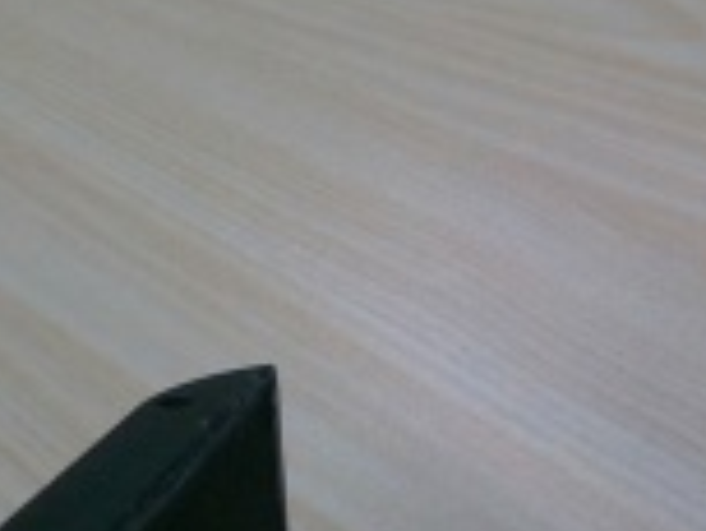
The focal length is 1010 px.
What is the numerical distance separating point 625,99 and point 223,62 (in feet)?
0.319

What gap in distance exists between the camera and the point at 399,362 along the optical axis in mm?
176

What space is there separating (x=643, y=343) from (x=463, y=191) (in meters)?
0.053

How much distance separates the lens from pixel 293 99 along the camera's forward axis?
23.5cm

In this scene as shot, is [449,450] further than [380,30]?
No

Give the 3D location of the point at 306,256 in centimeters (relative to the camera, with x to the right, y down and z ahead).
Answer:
(-0.8, -0.2, 20.0)

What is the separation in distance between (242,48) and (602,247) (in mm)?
112

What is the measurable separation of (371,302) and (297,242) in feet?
0.078

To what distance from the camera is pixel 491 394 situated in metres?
0.165

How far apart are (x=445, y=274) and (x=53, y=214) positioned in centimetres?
9.0

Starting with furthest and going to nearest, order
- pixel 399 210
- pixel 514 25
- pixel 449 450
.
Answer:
pixel 514 25
pixel 399 210
pixel 449 450

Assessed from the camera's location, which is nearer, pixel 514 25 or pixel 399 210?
pixel 399 210

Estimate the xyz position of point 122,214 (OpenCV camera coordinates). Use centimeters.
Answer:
(-4.6, -1.0, 22.3)

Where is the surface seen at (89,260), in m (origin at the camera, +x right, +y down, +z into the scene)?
(-0.050, 0.000, 0.216)

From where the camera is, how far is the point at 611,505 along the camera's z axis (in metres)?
0.145

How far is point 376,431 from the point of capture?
0.167 m

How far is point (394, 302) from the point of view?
0.186m

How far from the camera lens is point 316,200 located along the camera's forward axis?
210 millimetres

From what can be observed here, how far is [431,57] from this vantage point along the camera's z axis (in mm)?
232

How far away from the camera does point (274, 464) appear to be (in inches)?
3.83

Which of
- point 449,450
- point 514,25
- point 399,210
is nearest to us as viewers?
point 449,450

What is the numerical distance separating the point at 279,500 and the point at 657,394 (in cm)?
7.9
